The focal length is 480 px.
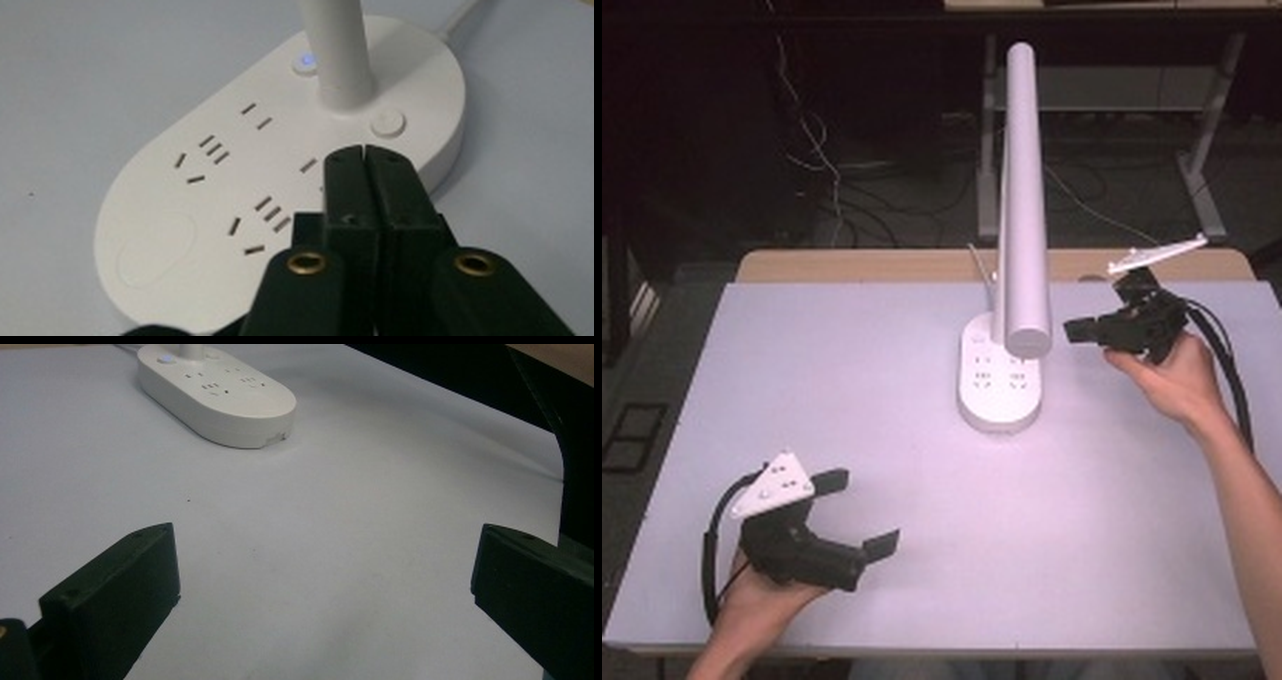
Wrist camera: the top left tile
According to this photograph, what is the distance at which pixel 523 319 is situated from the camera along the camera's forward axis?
6.0cm

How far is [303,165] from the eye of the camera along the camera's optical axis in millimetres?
199

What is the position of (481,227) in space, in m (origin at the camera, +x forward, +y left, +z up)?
(0.199, -0.077, -0.025)

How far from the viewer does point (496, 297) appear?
6.4 centimetres

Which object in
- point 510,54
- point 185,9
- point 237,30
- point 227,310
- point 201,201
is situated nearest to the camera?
point 227,310

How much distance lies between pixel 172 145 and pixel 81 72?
0.13 metres

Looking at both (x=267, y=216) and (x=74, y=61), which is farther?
(x=74, y=61)

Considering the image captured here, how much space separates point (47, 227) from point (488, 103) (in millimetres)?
230

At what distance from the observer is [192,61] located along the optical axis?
11.37 inches

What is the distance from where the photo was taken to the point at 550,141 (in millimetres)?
210

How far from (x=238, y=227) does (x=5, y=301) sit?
5.19 inches

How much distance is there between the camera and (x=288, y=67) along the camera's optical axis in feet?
0.75

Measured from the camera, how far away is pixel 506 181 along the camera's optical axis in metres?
0.21

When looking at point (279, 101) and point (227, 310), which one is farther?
point (279, 101)

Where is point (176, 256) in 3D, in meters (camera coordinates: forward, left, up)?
(0.191, 0.047, -0.035)

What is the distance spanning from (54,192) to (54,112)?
59 millimetres

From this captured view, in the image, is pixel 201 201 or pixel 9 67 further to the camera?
pixel 9 67

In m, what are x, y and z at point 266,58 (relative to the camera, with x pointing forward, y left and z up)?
(0.234, 0.015, 0.053)

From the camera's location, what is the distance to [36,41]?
33.5 cm

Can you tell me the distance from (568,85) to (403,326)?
0.625ft

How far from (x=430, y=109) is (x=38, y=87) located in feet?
0.81

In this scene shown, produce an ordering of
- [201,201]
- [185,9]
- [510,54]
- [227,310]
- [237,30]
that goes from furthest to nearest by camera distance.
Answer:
[185,9] → [237,30] → [510,54] → [201,201] → [227,310]

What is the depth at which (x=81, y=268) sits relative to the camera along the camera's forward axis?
23.6 centimetres
